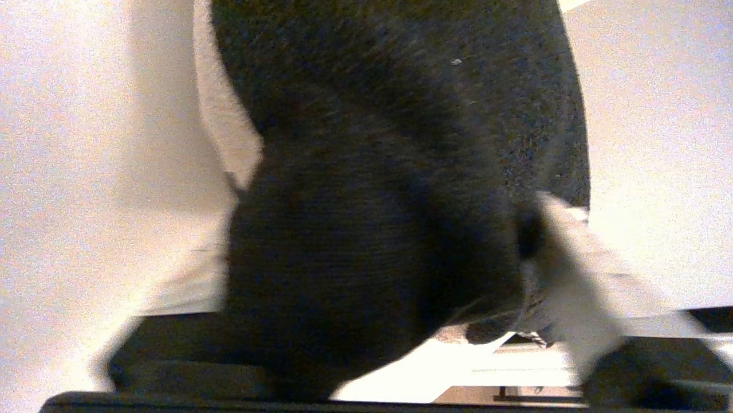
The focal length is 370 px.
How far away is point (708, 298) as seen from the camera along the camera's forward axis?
1.498 ft

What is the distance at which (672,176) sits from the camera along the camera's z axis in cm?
49.2

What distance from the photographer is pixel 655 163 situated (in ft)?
1.653

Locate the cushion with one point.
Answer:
(372,201)

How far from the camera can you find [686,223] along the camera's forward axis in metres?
0.477

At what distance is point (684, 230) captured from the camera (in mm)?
477
